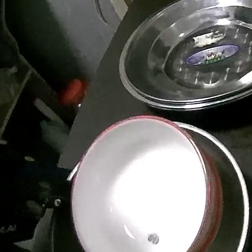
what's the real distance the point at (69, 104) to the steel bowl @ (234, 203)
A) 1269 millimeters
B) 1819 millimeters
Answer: A
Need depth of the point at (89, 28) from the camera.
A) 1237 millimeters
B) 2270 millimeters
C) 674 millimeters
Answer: A
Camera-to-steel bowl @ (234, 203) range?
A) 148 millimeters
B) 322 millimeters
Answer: A
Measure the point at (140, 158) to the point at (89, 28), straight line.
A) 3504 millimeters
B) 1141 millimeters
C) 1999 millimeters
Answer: B
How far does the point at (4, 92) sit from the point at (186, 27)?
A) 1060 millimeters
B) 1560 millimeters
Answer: A
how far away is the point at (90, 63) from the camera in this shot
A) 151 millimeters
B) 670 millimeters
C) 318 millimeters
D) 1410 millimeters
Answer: D
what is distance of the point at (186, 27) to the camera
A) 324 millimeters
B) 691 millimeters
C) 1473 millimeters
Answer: A
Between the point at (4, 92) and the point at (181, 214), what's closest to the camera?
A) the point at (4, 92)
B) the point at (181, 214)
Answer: B
